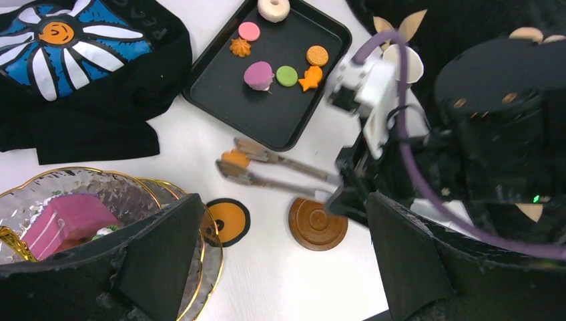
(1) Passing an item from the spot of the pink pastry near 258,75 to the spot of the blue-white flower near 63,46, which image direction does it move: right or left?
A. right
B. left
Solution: B
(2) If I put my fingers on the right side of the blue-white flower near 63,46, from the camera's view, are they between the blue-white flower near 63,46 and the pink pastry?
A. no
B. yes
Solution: B
